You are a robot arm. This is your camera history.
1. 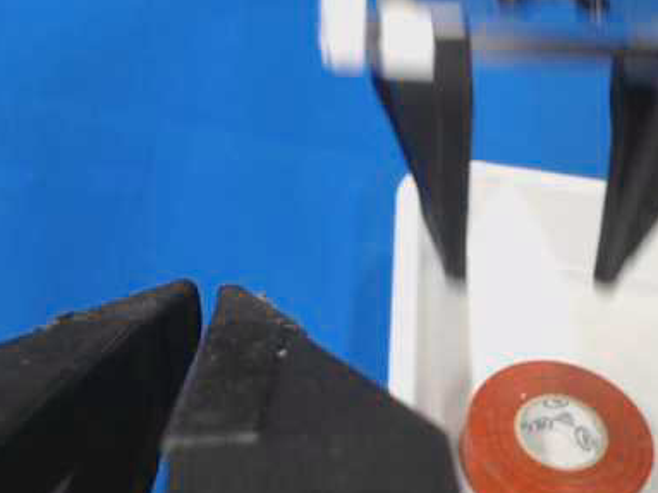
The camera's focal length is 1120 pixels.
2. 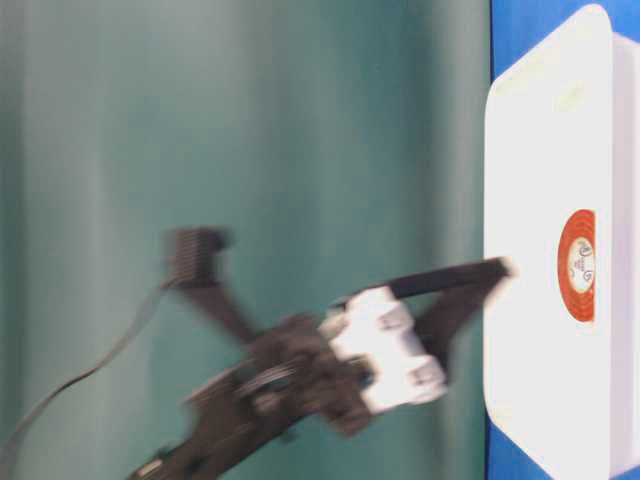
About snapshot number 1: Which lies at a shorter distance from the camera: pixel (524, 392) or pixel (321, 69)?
Of pixel (524, 392) and pixel (321, 69), the lower depth value goes to pixel (524, 392).

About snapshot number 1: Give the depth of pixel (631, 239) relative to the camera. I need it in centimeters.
Pixel (631, 239) has a depth from the camera of 29.6 centimetres.

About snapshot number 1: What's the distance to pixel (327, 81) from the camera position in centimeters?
The distance between the lens and pixel (327, 81) is 56.9 centimetres.

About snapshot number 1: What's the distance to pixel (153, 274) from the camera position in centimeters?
Pixel (153, 274) lies at roughly 46.2 centimetres from the camera.

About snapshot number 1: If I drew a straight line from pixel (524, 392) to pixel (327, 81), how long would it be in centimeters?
The straight-line distance between pixel (524, 392) and pixel (327, 81) is 23.9 centimetres.

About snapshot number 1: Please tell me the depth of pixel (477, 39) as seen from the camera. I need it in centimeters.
The image puts pixel (477, 39) at a depth of 28.9 centimetres.

